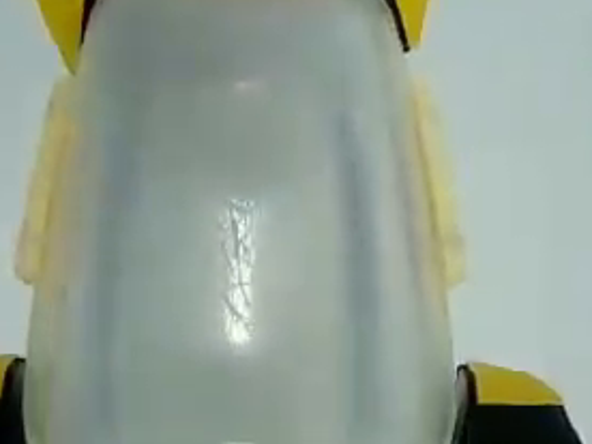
Depth reading at the spot at pixel column 515, row 176? In centimeters, please. Just the number. 22
The spot at pixel column 125, row 354 is how far from the spot at pixel column 198, row 108? In centimeters, please. Just the number. 6
i need the depth for the spot at pixel column 550, row 112
In centimeters, please. Just the number. 24
From where this photo was taken, how far away is the spot at pixel column 157, row 198? In centimeters, please. Just the number. 10
Is it more than 20 cm from the camera to the spot at pixel column 391, row 31? Yes or no? no
From the camera, how far is the spot at pixel column 288, row 245? In centimeters, please. Just the number. 10
How far does the spot at pixel column 125, row 354 lie from the point of view of this shot? In centimeters, please. Just the number. 9
If I'm looking through this camera, how far away is the spot at pixel column 198, row 108? In centimeters, please. Just the number. 11
